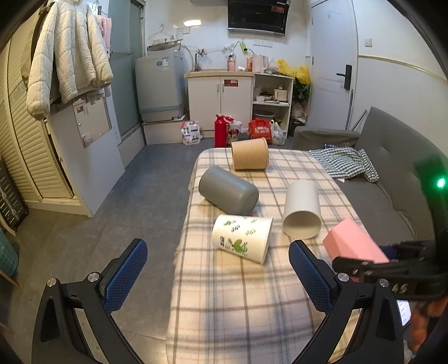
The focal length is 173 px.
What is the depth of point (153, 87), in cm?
150.4
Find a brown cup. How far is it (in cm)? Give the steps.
Pixel: (249, 153)
Edge pixels: (231, 158), (268, 153)
Apparent span = sqrt((268 - 231)**2 + (158 - 153)**2) = 37 px
Real span ~ 9.2 cm
Distance = focal length * real span / apparent span = 173 * 9.2 / 37 = 43.0 cm
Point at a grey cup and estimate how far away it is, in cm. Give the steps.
Pixel: (228, 189)
Edge pixels: (201, 178), (255, 207)
Apparent span = sqrt((255 - 201)**2 + (207 - 178)**2) = 61 px
Real span ~ 11.5 cm
Distance = focal length * real span / apparent span = 173 * 11.5 / 61 = 32.6 cm
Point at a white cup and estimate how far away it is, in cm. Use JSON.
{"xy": [302, 208], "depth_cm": 24.9}
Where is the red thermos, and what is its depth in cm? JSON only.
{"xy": [221, 134], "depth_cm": 164.2}
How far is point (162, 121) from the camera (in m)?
1.763
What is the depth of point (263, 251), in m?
0.210
